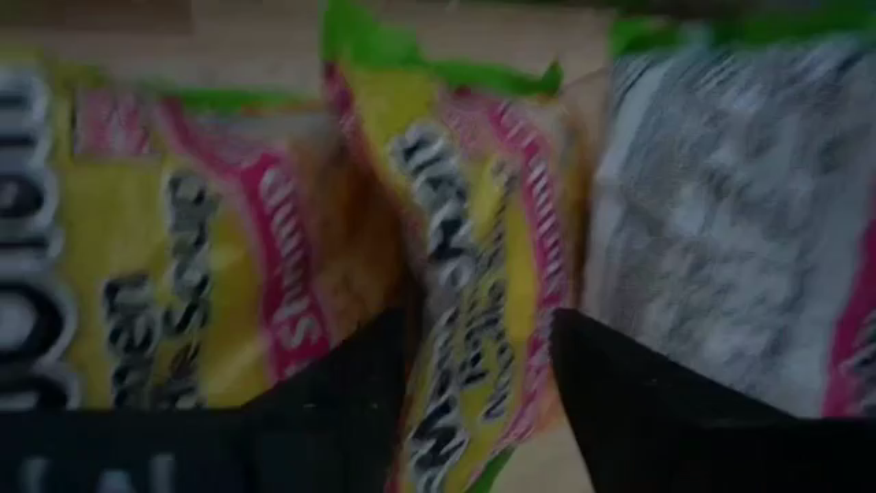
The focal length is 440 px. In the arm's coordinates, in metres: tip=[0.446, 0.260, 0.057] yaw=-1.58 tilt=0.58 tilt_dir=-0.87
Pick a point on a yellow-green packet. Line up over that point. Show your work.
Yellow-green packet: pixel (466, 275)
Going straight down, the gripper lands at: (477, 326)
Gap right in the image ≈ -0.005 m
Gap up in the image ≈ 0.014 m
Image right, in the arm's axes = (cos(yaw), sin(yaw)) = (cos(-1.58), sin(-1.58)) = (-0.009, -1.000)
Image up, in the arm's axes = (-sin(yaw), cos(yaw)) = (1.000, -0.009)
Move = gap right * image right + gap up * image up = -0.005 * (-0.009, -1.000) + 0.014 * (1.000, -0.009) = (0.014, 0.005) m
New position = tip + move = (0.446, 0.260) + (0.014, 0.005) = (0.460, 0.265) m
Length of the move = sqrt(0.014^2 + 0.005^2) = 0.015 m
Lined up before moving (within 0.02 m)? 0.015 < 0.02, so yes
